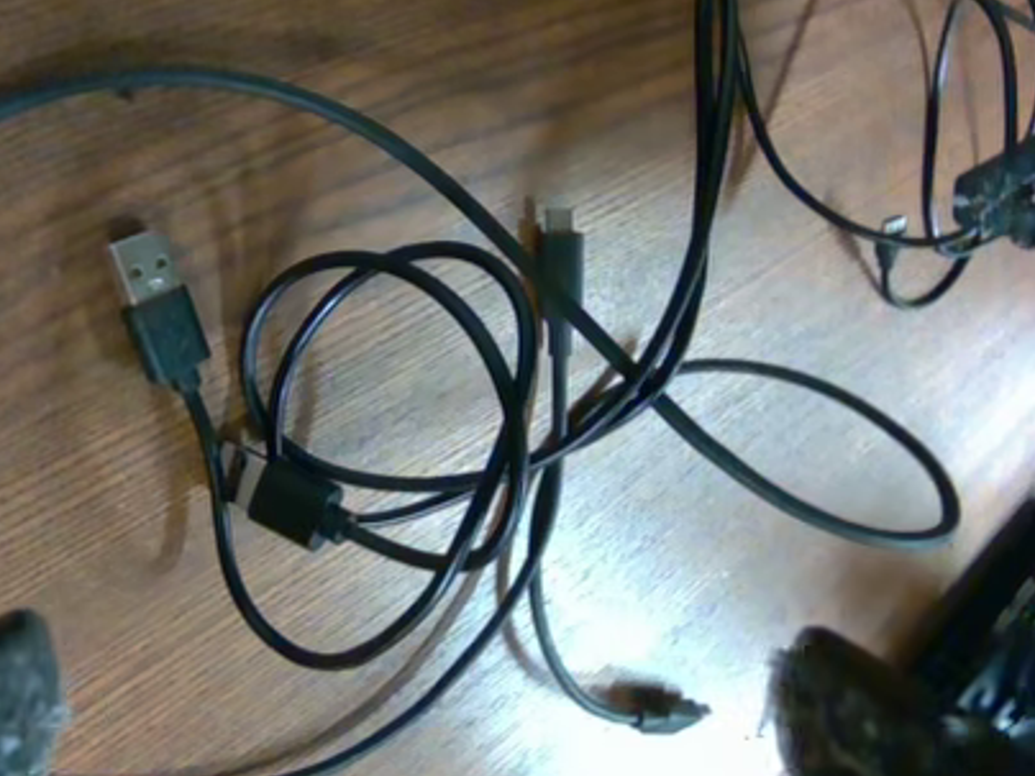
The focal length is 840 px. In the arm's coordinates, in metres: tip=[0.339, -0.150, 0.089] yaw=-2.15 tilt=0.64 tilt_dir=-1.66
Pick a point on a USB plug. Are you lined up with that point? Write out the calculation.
USB plug: pixel (147, 295)
Going straight down, the gripper lands at: (170, 458)
Gap right in the picture: about -0.006 m
Gap up in the picture: about 0.036 m
Picture right, in the arm's axes = (cos(yaw), sin(yaw)) = (cos(-2.15), sin(-2.15)) = (-0.547, -0.837)
Picture up, in the arm's axes = (-sin(yaw), cos(yaw)) = (0.837, -0.547)
Move = gap right * picture right + gap up * picture up = -0.006 * (-0.547, -0.837) + 0.036 * (0.837, -0.547) = (0.033, -0.015) m
New position = tip + move = (0.339, -0.150) + (0.033, -0.015) = (0.372, -0.165) m
Distance to move = sqrt(0.033^2 + (-0.015)^2) = 0.036 m
Lined up (within 0.02 m)? 0.036 >= 0.02, so no
